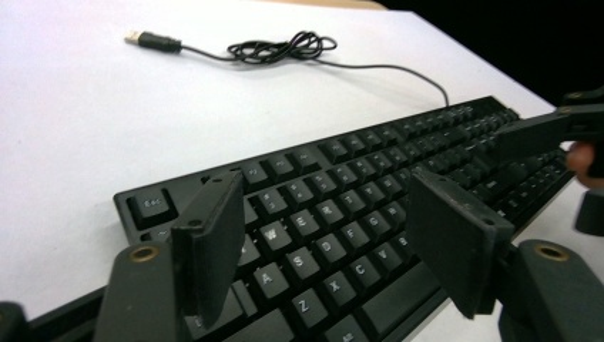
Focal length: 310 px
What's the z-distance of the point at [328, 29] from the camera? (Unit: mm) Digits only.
433
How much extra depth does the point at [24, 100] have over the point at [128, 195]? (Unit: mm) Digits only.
43
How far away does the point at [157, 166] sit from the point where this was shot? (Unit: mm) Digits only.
190
